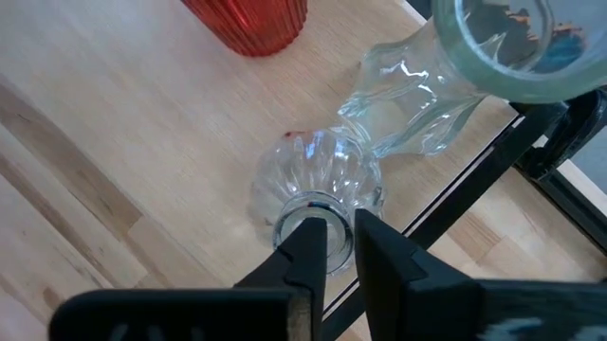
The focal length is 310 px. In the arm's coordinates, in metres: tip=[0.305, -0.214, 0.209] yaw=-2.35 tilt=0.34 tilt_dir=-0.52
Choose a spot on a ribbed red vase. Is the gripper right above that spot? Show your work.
Ribbed red vase: at (256, 25)
Going straight down, the gripper lands at: (338, 199)
Gap right in the image ≈ -0.036 m
Gap up in the image ≈ 0.084 m
Image right, in the arm's axes = (cos(yaw), sin(yaw)) = (cos(-2.35), sin(-2.35)) = (-0.703, -0.711)
Image up, in the arm's axes = (-sin(yaw), cos(yaw)) = (0.711, -0.703)
Move = gap right · image right + gap up · image up = -0.036 · (-0.703, -0.711) + 0.084 · (0.711, -0.703) = (0.085, -0.033) m
Goal = tip + move = (0.305, -0.214) + (0.085, -0.033) = (0.390, -0.247) m
Length of the move = √(0.085² + (-0.033)²) = 0.091 m
Lined up (within 0.02 m)? 0.091 ≥ 0.02, so no
